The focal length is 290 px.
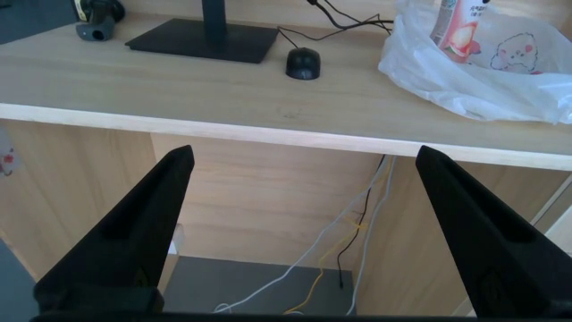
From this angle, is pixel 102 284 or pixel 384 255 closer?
pixel 102 284

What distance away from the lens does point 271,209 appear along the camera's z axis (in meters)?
1.01

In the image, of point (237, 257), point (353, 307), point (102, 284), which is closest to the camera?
point (102, 284)

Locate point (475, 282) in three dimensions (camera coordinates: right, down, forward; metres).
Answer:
(0.059, 0.035, 0.090)

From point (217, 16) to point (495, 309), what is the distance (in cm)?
54.8

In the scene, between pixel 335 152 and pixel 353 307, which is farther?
pixel 353 307

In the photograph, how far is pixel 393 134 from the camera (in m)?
0.30

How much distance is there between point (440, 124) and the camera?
12.91 inches

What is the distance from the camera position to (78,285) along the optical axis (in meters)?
0.07

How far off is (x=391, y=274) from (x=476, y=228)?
2.619 ft

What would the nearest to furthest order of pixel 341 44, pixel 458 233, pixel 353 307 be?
pixel 458 233 < pixel 341 44 < pixel 353 307

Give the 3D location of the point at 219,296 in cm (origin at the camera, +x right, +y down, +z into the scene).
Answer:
(-24.8, 47.9, 109.4)

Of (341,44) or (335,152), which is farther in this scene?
(335,152)

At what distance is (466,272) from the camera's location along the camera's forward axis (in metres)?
0.10

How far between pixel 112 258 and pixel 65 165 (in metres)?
0.62

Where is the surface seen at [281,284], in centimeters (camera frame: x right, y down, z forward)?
(-1.3, 44.9, 112.9)

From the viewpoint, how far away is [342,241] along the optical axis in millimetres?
1066

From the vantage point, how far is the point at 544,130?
0.34 meters

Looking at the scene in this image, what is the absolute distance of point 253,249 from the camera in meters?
1.16

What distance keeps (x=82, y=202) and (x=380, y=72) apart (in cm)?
65.0

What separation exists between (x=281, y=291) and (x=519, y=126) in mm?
976

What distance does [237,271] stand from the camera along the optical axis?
1161 mm

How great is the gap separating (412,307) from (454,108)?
520mm
